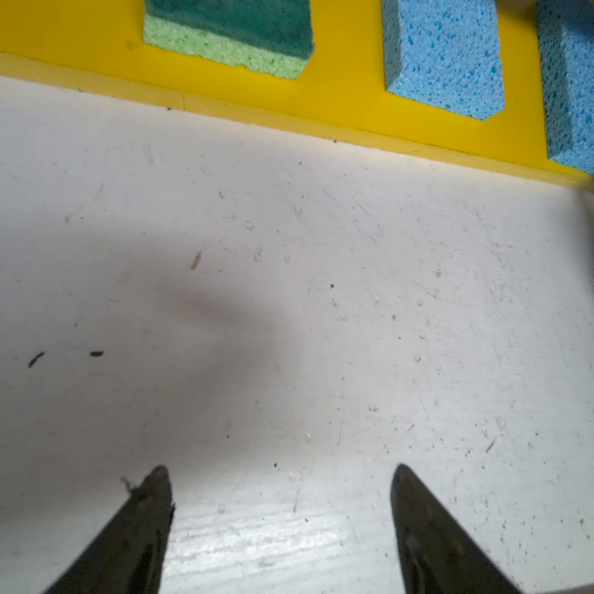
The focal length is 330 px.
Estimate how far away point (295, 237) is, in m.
0.166
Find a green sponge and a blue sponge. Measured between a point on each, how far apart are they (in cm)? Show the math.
Green sponge: at (253, 33), depth ≈ 13.7 cm
Blue sponge: at (441, 35), depth ≈ 18.4 cm
Gap across the image ≈ 10.5 cm
Depth gap = 18.4 - 13.7 = 4.7 cm
Distance = √(gap across the image² + depth gap²) = √(10.5² + 4.7²) = 11.5 cm
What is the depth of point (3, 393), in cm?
11.8
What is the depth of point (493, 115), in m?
0.212
